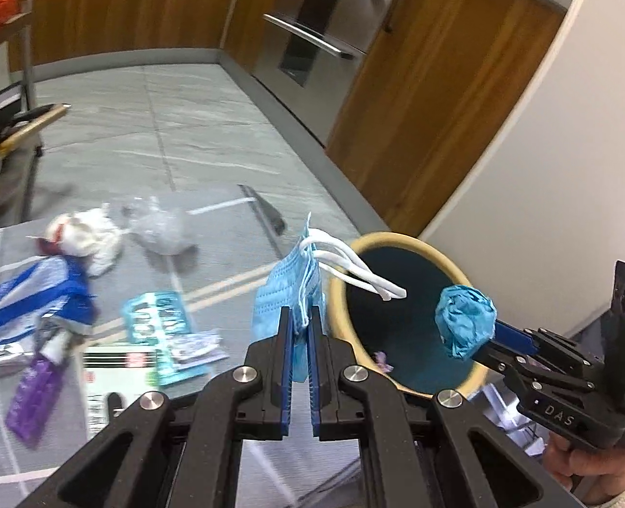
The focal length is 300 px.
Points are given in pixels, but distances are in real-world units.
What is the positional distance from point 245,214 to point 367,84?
1.673 feet

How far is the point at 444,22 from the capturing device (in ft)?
1.429

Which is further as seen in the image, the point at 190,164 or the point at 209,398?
the point at 190,164

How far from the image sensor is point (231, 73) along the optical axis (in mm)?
1278

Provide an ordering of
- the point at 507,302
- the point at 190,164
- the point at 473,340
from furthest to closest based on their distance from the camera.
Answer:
the point at 190,164
the point at 507,302
the point at 473,340

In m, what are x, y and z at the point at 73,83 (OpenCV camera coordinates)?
(-1.105, -0.790, 0.870)

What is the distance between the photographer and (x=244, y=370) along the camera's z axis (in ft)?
0.260

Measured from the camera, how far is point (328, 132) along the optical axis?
0.827m

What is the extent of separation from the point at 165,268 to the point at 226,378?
0.920 ft

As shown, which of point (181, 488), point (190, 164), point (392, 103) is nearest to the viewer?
point (181, 488)

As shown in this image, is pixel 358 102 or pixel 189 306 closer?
pixel 189 306

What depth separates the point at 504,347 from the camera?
16.1 cm

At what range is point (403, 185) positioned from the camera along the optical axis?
0.662 meters

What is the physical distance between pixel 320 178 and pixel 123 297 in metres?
0.742

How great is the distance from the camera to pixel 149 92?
38.69 inches

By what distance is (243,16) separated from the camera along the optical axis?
105.8 centimetres

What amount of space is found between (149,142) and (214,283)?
0.722 metres

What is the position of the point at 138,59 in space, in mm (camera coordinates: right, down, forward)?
(-887, -1005, 1094)

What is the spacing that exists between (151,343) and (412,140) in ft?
2.053

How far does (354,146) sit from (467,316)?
2.227 feet

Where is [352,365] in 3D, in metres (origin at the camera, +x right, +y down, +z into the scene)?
(0.012, 0.033, 0.083)

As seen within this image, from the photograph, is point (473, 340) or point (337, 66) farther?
point (337, 66)

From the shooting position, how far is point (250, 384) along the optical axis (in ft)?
0.242
